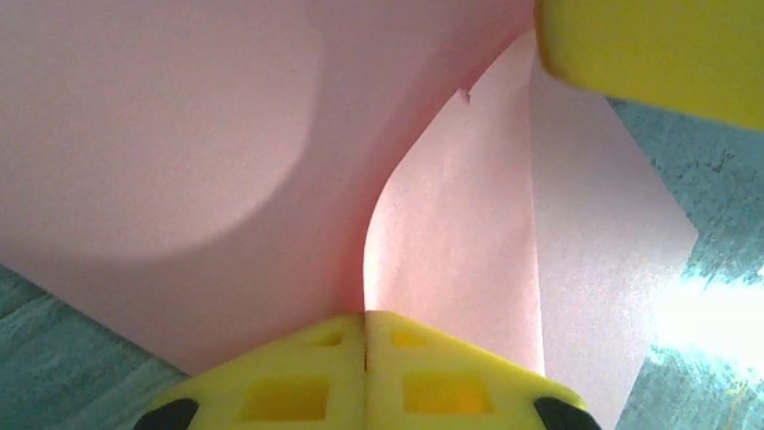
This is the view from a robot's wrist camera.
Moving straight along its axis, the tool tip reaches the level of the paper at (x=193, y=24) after 0.011 m.
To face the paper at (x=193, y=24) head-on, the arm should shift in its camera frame up.
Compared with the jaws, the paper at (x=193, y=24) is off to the left.
